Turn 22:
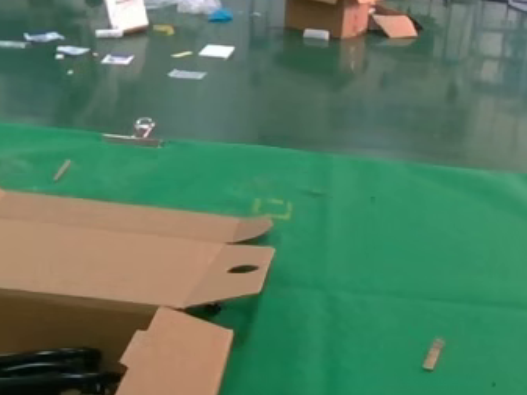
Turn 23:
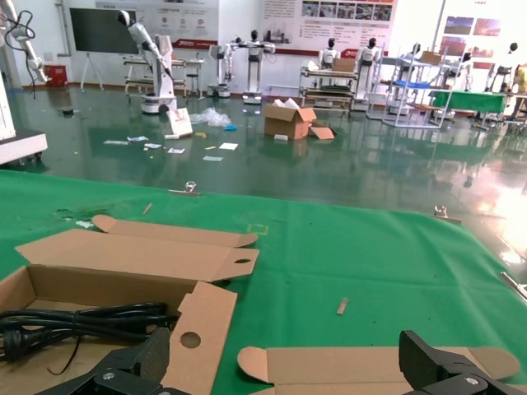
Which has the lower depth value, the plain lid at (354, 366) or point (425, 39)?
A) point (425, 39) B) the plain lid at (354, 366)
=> B
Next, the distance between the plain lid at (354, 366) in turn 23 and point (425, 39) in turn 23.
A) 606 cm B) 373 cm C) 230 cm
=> A
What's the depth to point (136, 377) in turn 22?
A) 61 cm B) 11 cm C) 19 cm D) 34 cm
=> D
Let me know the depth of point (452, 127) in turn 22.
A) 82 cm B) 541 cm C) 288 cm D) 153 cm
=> C
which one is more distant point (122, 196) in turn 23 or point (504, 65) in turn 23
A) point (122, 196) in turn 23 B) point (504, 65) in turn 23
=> B
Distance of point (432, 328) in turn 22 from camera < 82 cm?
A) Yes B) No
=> A
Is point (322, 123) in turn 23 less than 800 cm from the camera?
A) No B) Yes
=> B
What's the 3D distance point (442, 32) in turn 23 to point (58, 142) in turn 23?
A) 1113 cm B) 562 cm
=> B
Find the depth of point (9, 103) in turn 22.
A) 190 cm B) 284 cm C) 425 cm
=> B
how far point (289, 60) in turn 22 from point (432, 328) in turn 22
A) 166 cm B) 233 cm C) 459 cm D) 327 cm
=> D
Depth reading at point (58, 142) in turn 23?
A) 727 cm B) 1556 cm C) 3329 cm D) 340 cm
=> D
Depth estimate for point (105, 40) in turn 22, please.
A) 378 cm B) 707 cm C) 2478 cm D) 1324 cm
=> A
